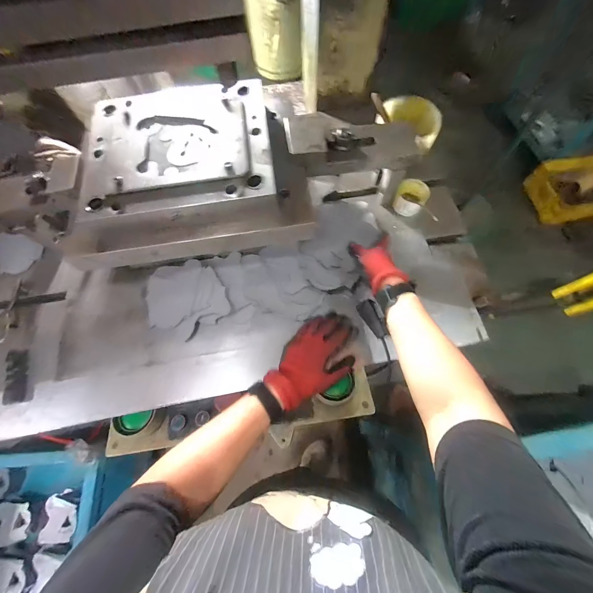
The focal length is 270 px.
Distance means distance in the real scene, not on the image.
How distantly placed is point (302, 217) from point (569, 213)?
202.5 cm

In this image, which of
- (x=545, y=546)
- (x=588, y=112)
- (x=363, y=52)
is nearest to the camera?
(x=545, y=546)

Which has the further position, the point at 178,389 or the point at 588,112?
the point at 588,112

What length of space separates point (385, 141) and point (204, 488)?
66.7 centimetres

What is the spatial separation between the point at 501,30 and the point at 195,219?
2.155 metres

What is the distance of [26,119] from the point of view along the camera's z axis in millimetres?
712

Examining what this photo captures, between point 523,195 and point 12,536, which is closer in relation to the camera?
point 12,536

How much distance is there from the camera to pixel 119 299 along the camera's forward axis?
618mm

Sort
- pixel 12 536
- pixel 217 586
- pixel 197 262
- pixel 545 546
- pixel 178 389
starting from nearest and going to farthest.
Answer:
pixel 545 546 → pixel 217 586 → pixel 178 389 → pixel 197 262 → pixel 12 536

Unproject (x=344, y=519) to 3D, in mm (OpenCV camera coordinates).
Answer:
(48, 221, 270)

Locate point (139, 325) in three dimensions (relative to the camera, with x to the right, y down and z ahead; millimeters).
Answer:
(-337, 61, 584)

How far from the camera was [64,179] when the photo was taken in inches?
20.30

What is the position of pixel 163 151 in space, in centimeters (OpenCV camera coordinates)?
(-23.3, -25.4, 47.9)

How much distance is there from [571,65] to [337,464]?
2.257 metres

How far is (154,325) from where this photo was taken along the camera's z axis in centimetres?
56.9

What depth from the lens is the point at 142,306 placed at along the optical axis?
585 millimetres

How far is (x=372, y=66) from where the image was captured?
695 mm

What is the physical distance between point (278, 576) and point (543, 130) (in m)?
2.296

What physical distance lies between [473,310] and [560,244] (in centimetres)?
180.3

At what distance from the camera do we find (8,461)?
3.864 feet

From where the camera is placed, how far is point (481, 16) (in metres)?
1.533

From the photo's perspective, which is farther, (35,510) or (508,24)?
(508,24)

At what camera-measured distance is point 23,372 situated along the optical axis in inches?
21.33
